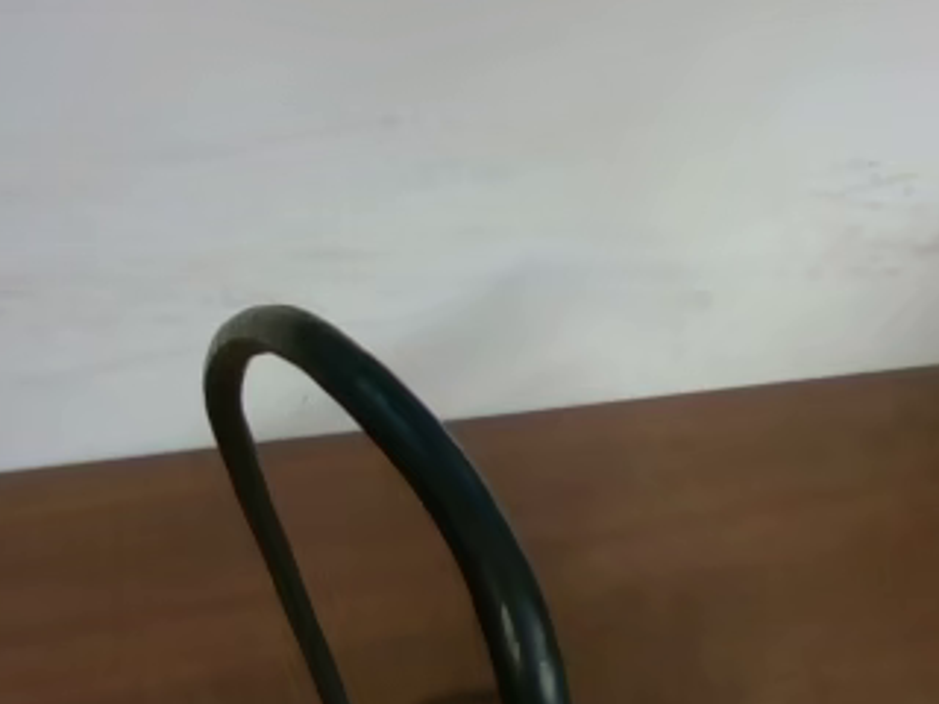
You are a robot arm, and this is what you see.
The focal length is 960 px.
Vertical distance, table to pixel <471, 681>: 0.0 centimetres.
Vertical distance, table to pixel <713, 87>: 24.9 centimetres.
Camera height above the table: 47.2 centimetres.
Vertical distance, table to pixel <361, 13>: 27.5 centimetres.
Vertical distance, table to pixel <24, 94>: 23.1 centimetres.
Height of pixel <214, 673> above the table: 0.0 centimetres.
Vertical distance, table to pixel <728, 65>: 26.2 centimetres.
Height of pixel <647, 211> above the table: 16.7 centimetres.
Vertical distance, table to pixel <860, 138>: 22.0 centimetres.
